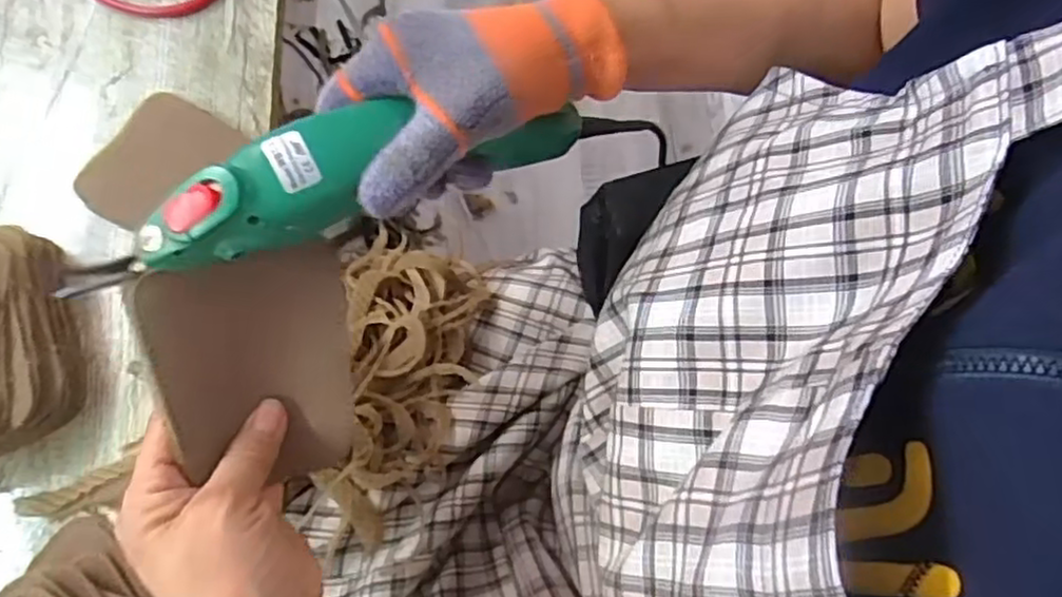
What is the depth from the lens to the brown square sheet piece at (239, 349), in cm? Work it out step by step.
Opposite edges: (246, 258), (288, 479)
Real size across the view ≈ 10.4 cm
Apparent size = √((288 - 246)² + (479 - 258)²) = 225 px
Focal length ≈ 730 px
Distance from the camera = focal length · real size / apparent size = 730 · 10.4 / 225 = 33.7 cm
